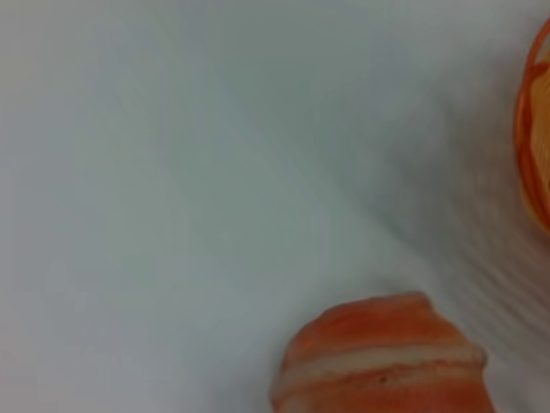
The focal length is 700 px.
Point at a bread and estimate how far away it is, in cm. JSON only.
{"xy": [390, 385], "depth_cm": 18.5}
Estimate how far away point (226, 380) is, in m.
0.228
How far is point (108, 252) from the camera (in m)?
0.248
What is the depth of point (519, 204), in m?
0.258
